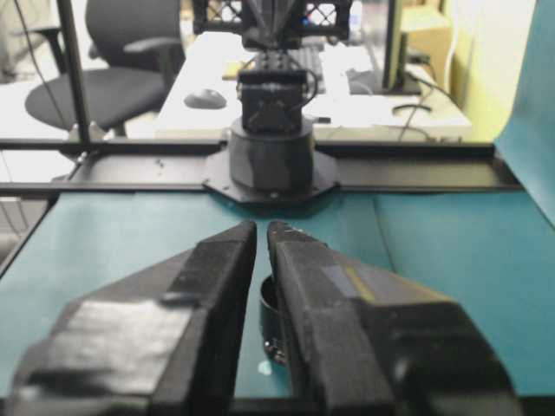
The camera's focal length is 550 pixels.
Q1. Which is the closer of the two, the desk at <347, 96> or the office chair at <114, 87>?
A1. the desk

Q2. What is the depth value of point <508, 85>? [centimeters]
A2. 174.3 centimeters

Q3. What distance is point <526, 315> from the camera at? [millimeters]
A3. 602 millimeters

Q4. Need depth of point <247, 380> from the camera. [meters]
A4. 0.502 meters

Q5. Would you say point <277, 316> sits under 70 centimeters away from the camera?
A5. yep

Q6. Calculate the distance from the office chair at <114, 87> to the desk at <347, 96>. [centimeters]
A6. 110.8 centimeters

